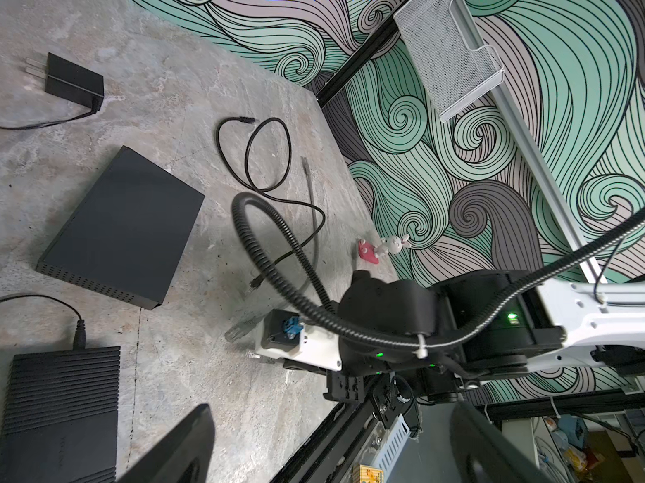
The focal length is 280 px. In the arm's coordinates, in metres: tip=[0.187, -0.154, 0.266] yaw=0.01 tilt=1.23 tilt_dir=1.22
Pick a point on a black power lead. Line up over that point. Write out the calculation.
Black power lead: at (80, 335)
Going straight down, the gripper lands at: (118, 450)
Offset right in the picture ≈ -0.062 m
Offset up in the picture ≈ 0.078 m
Picture right, in the arm's axes = (cos(yaw), sin(yaw)) = (cos(0.01), sin(0.01)) = (1.000, 0.010)
Picture up, in the arm's axes = (-sin(yaw), cos(yaw)) = (-0.010, 1.000)
Move = offset right * picture right + offset up * picture up = -0.062 * (1.000, 0.010) + 0.078 * (-0.010, 1.000) = (-0.063, 0.077) m
Target = tip + move = (0.187, -0.154) + (-0.063, 0.077) = (0.124, -0.077) m
Length of the move = sqrt((-0.063)^2 + 0.077^2) = 0.099 m
Lined up before the move (within 0.02 m)? 0.099 >= 0.02, so no
